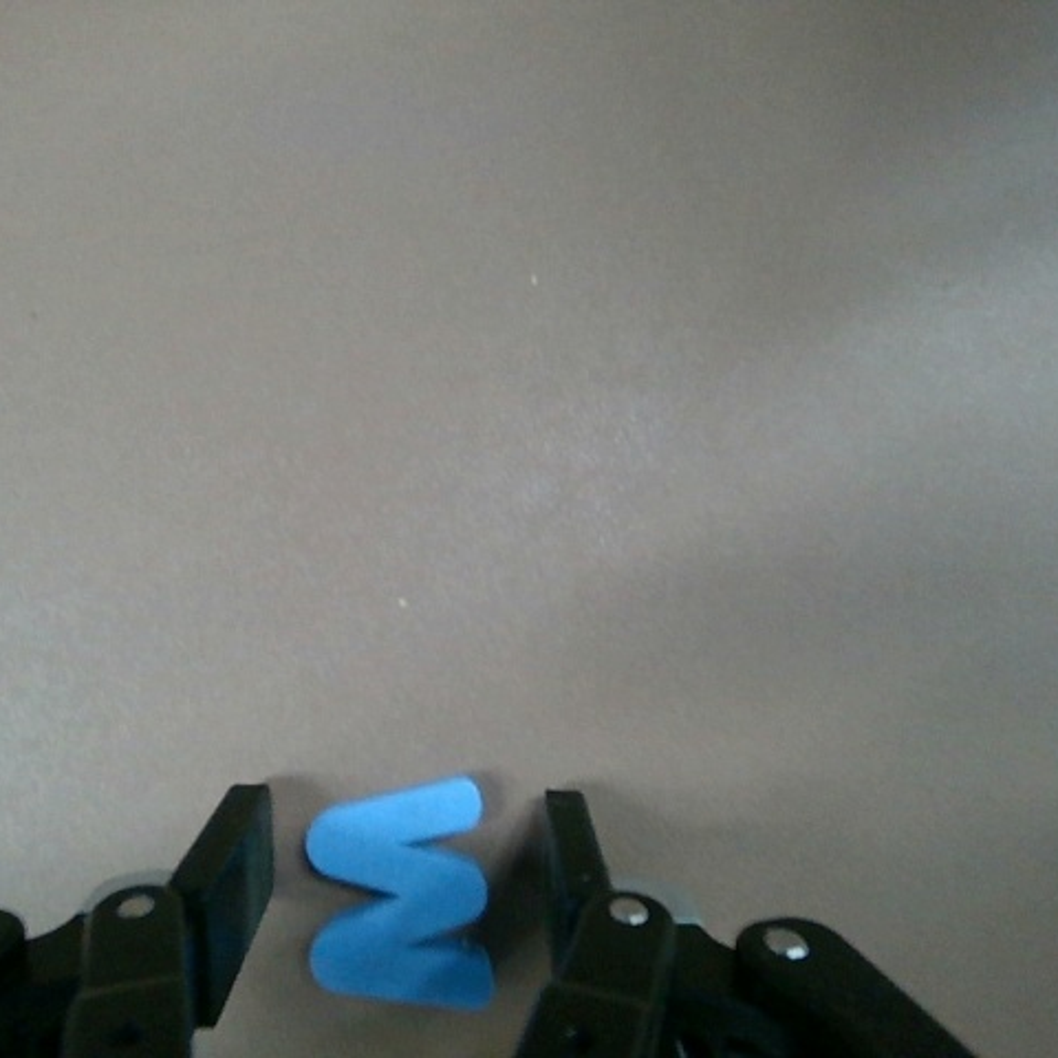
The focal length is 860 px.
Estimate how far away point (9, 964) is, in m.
0.105
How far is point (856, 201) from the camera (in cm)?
17.7
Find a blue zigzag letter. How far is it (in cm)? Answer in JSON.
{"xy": [402, 891], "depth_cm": 14.9}
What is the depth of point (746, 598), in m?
0.164
